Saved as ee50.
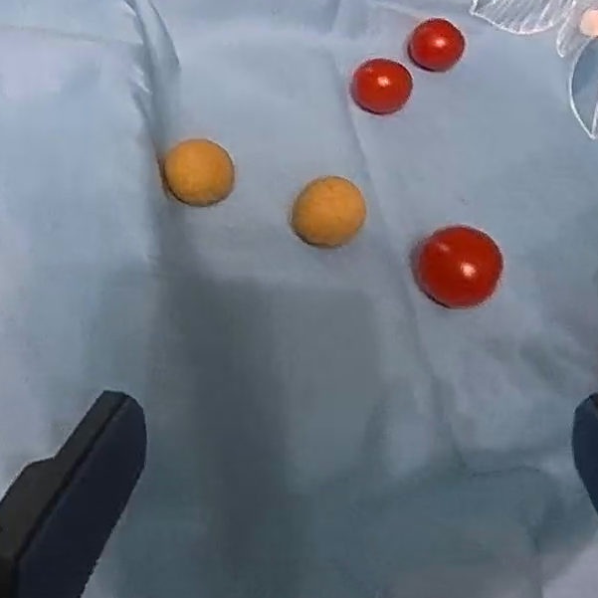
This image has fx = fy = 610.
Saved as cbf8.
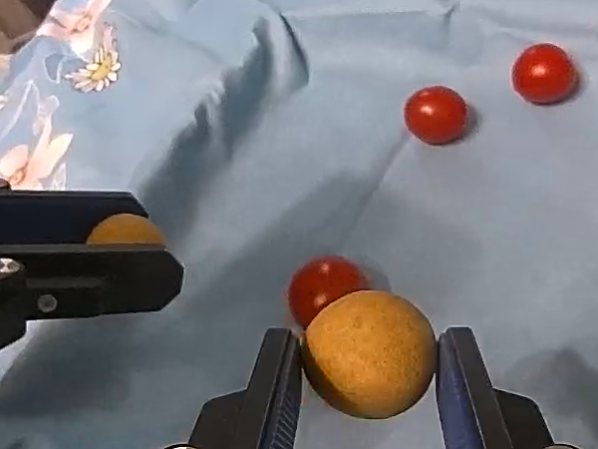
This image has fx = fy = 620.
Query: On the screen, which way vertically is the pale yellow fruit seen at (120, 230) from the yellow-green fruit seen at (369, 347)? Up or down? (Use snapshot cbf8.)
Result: up
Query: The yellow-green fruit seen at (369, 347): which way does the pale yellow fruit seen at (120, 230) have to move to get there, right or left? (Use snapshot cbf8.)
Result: right
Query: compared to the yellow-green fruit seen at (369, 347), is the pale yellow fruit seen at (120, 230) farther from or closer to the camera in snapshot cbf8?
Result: farther
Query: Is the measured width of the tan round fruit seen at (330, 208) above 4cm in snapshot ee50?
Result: no
